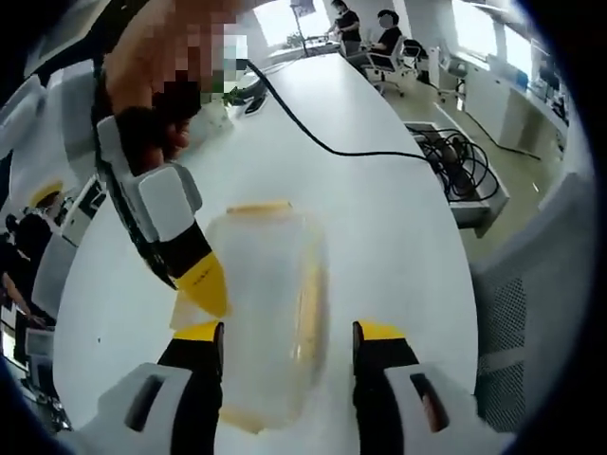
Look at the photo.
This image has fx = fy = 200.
Depth comparison of the white counter @ 379,209 and the container @ 270,303: the farther is the white counter.
The distance between the lens and the spot at pixel 209,131 is 0.500 m.
Measured point to point, the white counter @ 379,209 and the container @ 270,303 are 0.169 m apart.
Along the camera's viewing axis, the spot at pixel 193,136 is 0.477 m out.
In this image, the depth of the spot at pixel 373,104 is roughly 0.399 m.
The image puts the spot at pixel 359,357 at a depth of 0.077 m.
